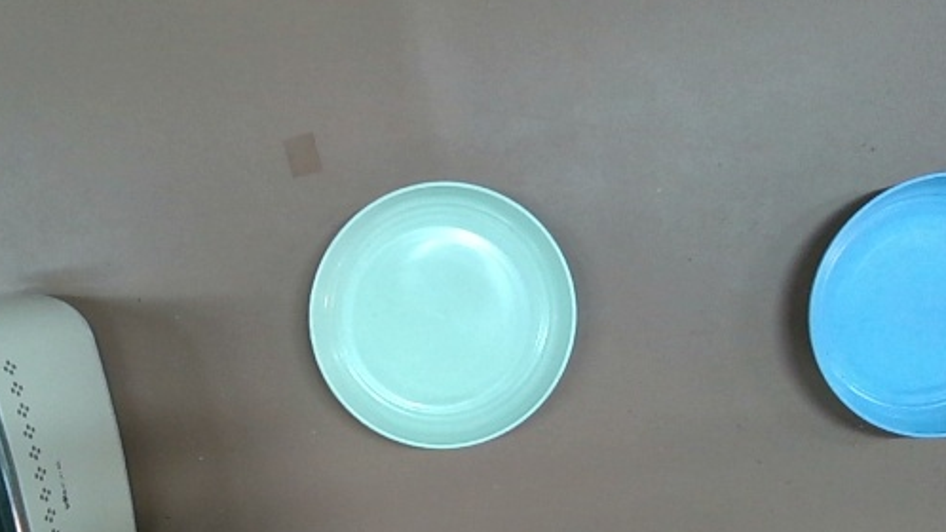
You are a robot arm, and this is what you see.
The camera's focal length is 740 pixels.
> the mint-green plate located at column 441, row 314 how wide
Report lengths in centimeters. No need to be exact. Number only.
20
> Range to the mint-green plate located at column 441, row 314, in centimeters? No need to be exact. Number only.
56
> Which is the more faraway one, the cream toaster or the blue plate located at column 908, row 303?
blue plate
